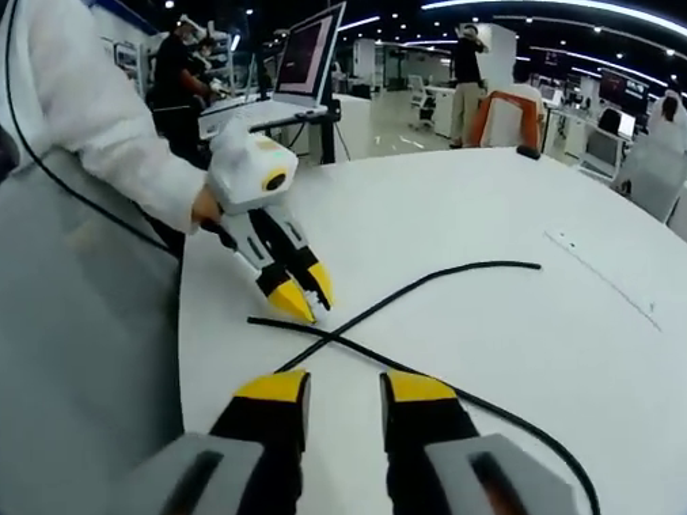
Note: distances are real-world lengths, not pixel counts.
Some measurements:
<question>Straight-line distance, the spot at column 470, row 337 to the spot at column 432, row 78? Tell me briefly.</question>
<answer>~247.6 inches</answer>
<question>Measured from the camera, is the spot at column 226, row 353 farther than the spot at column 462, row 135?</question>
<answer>no</answer>
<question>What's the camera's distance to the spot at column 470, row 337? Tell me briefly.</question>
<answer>Somewhere near 10.5 inches.</answer>
